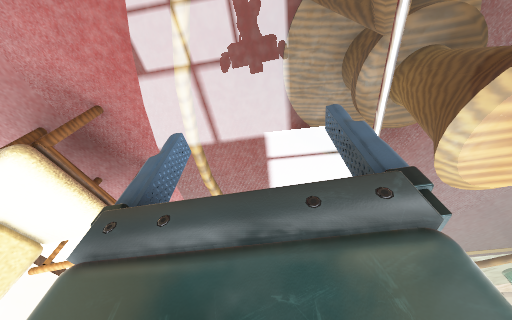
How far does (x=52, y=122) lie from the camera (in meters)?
1.103

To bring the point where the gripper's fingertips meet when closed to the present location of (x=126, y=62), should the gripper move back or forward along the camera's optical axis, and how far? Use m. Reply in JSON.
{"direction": "forward", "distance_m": 0.763}

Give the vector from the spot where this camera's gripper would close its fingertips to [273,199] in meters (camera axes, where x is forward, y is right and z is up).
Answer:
(-0.088, 0.008, -0.036)

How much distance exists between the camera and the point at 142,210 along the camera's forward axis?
71 millimetres

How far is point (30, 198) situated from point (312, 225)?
120.2 centimetres

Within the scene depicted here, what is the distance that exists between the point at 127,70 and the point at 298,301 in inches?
47.05

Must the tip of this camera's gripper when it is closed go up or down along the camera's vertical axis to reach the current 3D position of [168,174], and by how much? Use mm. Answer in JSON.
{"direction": "down", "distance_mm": 33}

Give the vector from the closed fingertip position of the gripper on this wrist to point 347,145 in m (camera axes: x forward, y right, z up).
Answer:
(-0.044, 0.054, -0.015)

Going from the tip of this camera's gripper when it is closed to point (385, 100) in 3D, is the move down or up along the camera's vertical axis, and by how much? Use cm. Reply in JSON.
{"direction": "up", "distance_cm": 5.9}

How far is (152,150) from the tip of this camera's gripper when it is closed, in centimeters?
126.5

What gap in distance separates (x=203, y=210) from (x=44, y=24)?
1.313 m

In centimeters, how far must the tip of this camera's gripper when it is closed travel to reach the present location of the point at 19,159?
99.1

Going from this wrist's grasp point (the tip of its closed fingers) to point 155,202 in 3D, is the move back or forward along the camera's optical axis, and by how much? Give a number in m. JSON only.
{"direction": "back", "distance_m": 0.043}

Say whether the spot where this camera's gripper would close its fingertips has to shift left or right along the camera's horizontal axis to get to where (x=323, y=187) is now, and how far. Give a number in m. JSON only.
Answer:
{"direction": "right", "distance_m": 0.025}

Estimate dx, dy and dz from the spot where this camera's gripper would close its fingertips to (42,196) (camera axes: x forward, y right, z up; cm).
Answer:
(62.8, -86.8, -17.2)

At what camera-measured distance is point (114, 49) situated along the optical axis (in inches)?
34.66

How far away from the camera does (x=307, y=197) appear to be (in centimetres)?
6.1

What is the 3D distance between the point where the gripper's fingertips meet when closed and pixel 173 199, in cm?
155.4

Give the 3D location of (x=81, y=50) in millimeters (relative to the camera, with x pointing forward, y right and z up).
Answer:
(882, -805, 505)

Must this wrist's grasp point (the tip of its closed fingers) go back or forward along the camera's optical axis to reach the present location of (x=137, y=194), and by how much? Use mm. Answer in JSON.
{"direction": "back", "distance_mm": 51}
